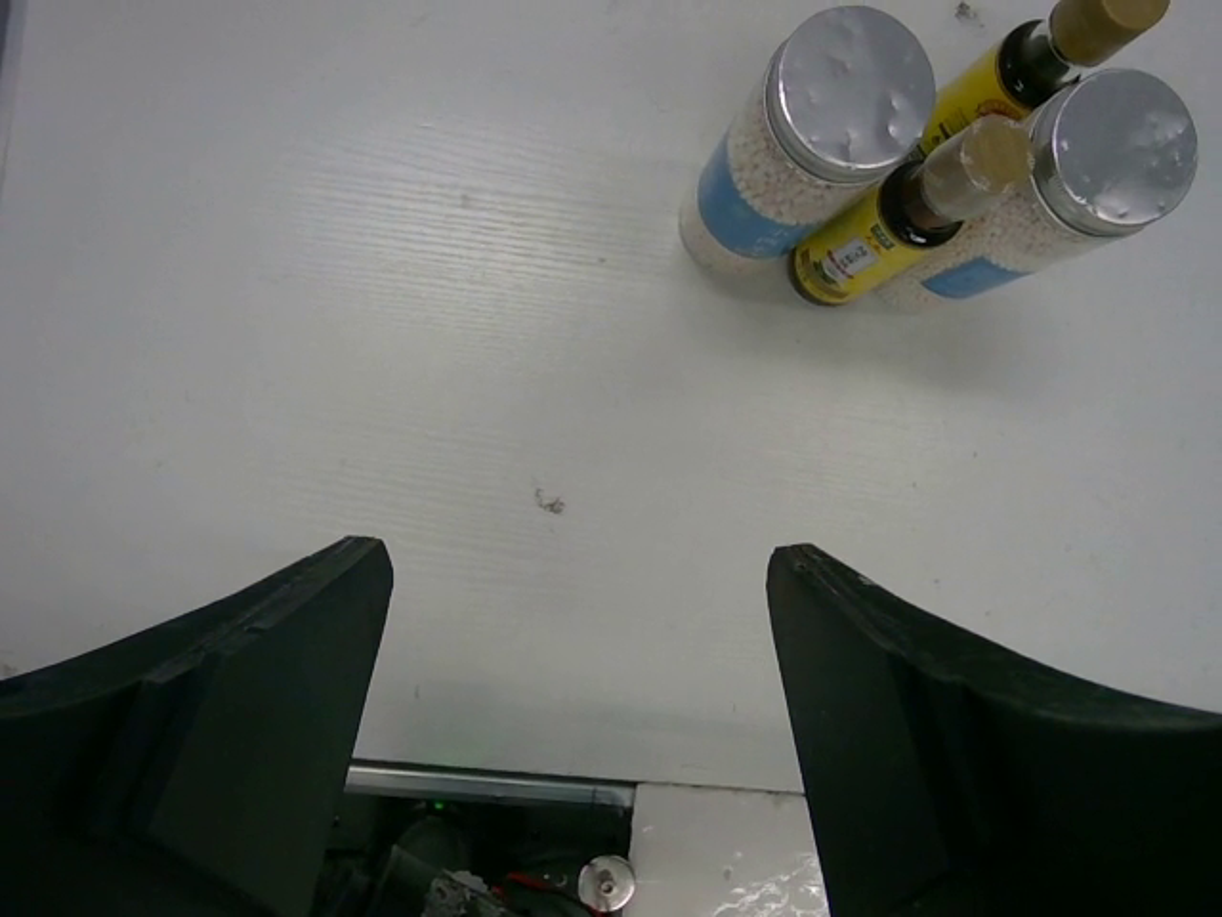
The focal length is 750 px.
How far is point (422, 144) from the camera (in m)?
0.374
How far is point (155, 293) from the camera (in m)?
0.360
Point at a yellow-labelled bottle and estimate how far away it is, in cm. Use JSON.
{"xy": [909, 214], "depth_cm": 28.3}
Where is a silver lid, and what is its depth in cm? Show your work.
Position in the image: (850, 77)
Endpoints: (789, 40), (911, 147)
Span in the image = sqrt((911 - 789)**2 + (147 - 40)**2) = 162 px
Actual span ~ 5.4 cm
Distance = focal length * actual span / span in the image = 750 * 5.4 / 162 = 25.0 cm
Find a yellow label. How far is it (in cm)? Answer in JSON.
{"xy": [978, 94], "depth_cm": 31.7}
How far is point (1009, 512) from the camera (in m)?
0.407
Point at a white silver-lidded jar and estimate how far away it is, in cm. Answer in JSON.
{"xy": [837, 113], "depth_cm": 24.4}
